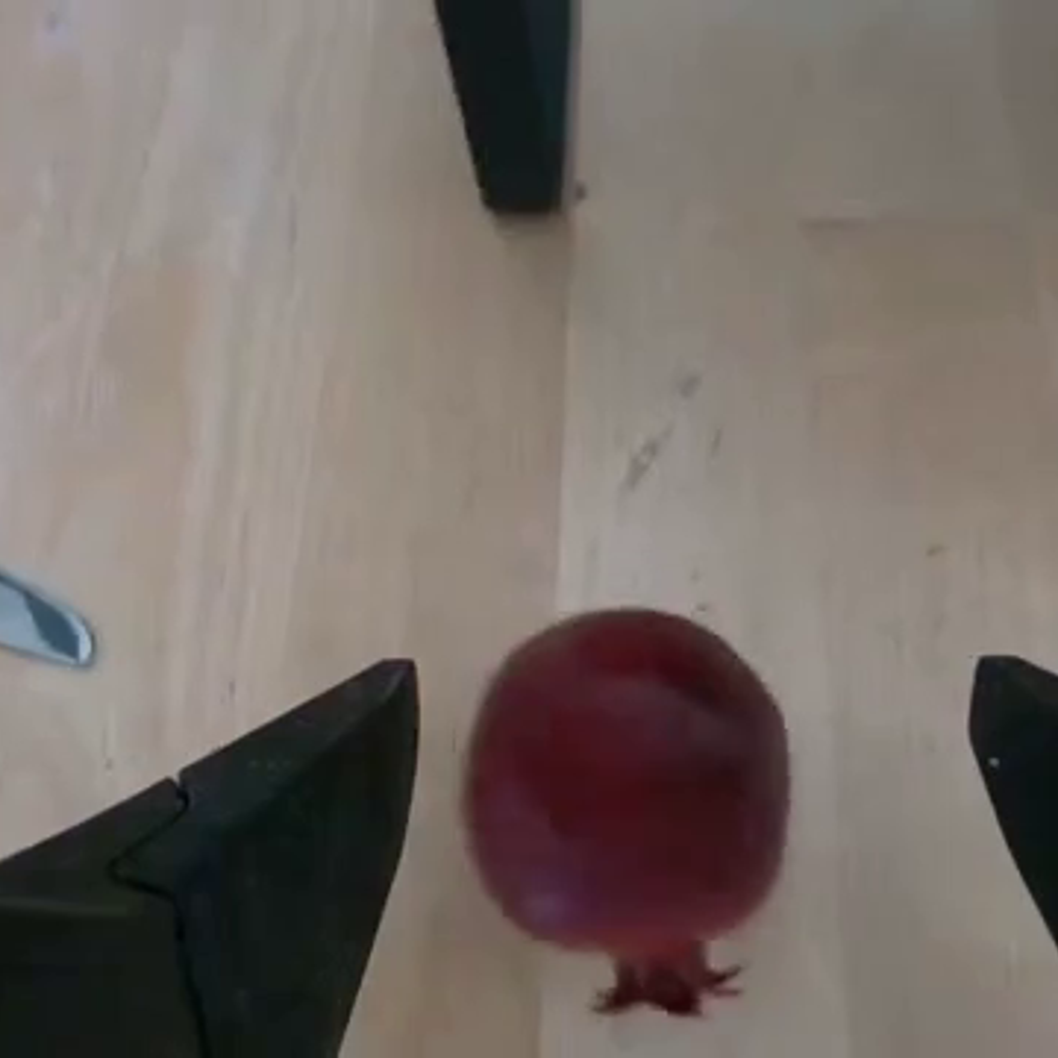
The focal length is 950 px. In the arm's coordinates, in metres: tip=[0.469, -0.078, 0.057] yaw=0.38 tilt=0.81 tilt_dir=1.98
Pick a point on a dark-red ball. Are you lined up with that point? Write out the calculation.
Dark-red ball: at (627, 786)
Going straight down, the gripper lands at: (687, 726)
Gap right in the picture ≈ -0.008 m
Gap up in the picture ≈ -0.007 m
Picture right, in the arm's axes = (cos(yaw), sin(yaw)) = (cos(0.38), sin(0.38)) = (0.929, 0.371)
Picture up, in the arm's axes = (-sin(yaw), cos(yaw)) = (-0.371, 0.929)
Move = gap right · picture right + gap up · picture up = -0.008 · (0.929, 0.371) + (-0.007) · (-0.371, 0.929) = (-0.005, -0.009) m
New position = tip + move = (0.469, -0.078) + (-0.005, -0.009) = (0.464, -0.087) m
Distance to move = √((-0.005)² + (-0.009)²) = 0.010 m
Lined up (within 0.02 m)? 0.010 < 0.02, so yes
